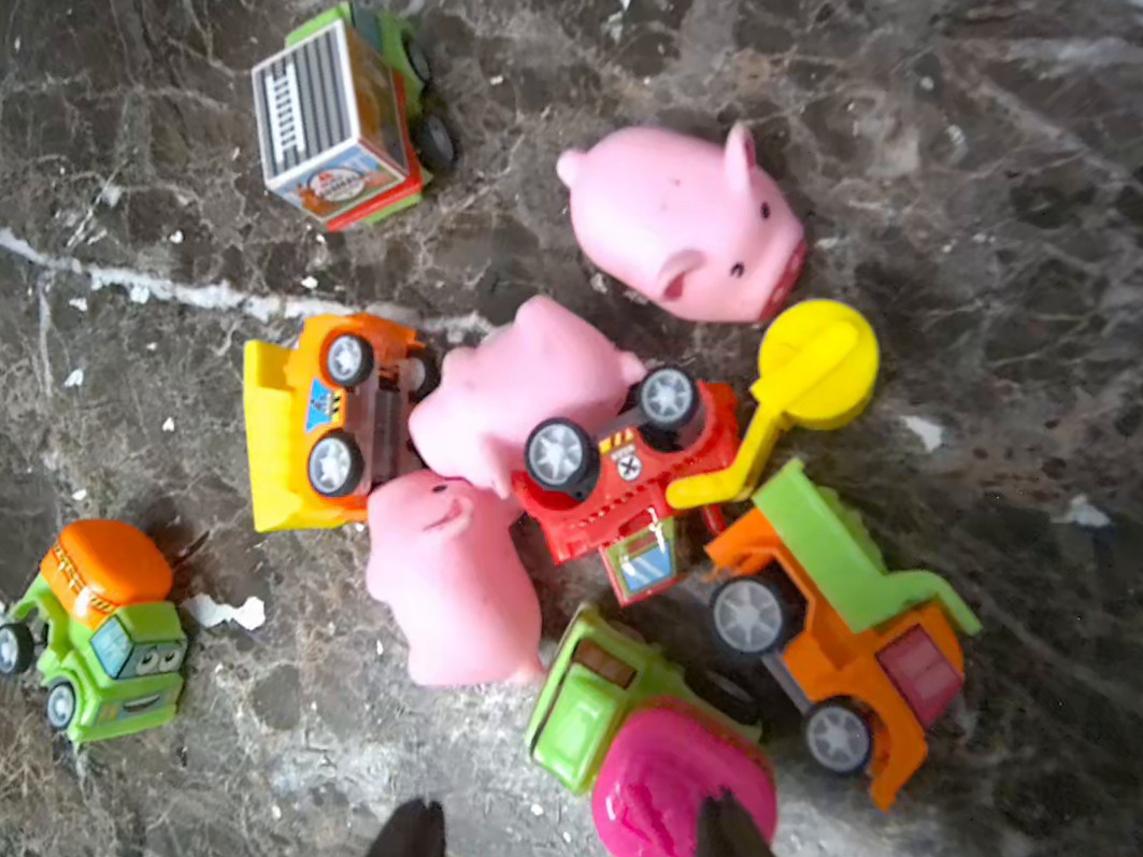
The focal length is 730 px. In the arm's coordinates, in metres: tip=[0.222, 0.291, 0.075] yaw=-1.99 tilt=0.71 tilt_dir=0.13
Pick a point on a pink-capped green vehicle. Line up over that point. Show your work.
Pink-capped green vehicle: at (638, 761)
Where the gripper would land: (632, 759)
Offset right in the picture ~ 0.000 m
Offset up in the picture ~ -0.001 m
Picture right, in the arm's axes = (cos(yaw), sin(yaw)) = (cos(-1.99), sin(-1.99)) = (-0.407, -0.913)
Picture up, in the arm's axes = (-sin(yaw), cos(yaw)) = (0.913, -0.407)
Move = offset right * picture right + offset up * picture up = 0.000 * (-0.407, -0.913) + (-0.001) * (0.913, -0.407) = (-0.001, 0.000) m
Target = tip + move = (0.222, 0.291) + (-0.001, 0.000) = (0.221, 0.291) m
Length of the move = sqrt((-0.001)**2 + 0.000**2) = 0.001 m
Lined up already (within 0.02 m)? 0.001 < 0.02, so yes
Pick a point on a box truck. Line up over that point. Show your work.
Box truck: at (347, 114)
Where the gripper would land: (632, 759)
Offset right in the picture ~ -0.059 m
Offset up in the picture ~ 0.116 m
Picture right, in the arm's axes = (cos(yaw), sin(yaw)) = (cos(-1.99), sin(-1.99)) = (-0.407, -0.913)
Picture up, in the arm's axes = (-sin(yaw), cos(yaw)) = (0.913, -0.407)
Move = offset right * picture right + offset up * picture up = -0.059 * (-0.407, -0.913) + 0.116 * (0.913, -0.407) = (0.130, 0.007) m
Target = tip + move = (0.222, 0.291) + (0.130, 0.007) = (0.352, 0.298) m
Length of the move = sqrt(0.130**2 + 0.007**2) = 0.130 m
Lined up already (within 0.02 m)? 0.130 >= 0.02, so no
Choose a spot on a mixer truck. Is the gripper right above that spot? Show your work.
Mixer truck: at (105, 634)
Where the gripper would land: (632, 759)
Offset right in the picture ~ -0.142 m
Offset up in the picture ~ 0.009 m
Picture right, in the arm's axes = (cos(yaw), sin(yaw)) = (cos(-1.99), sin(-1.99)) = (-0.407, -0.913)
Picture up, in the arm's axes = (-sin(yaw), cos(yaw)) = (0.913, -0.407)
Move = offset right * picture right + offset up * picture up = -0.142 * (-0.407, -0.913) + 0.009 * (0.913, -0.407) = (0.066, 0.126) m
Target = tip + move = (0.222, 0.291) + (0.066, 0.126) = (0.288, 0.417) m
Length of the move = sqrt(0.066**2 + 0.126**2) = 0.142 m
Lined up (within 0.02 m)? 0.142 >= 0.02, so no
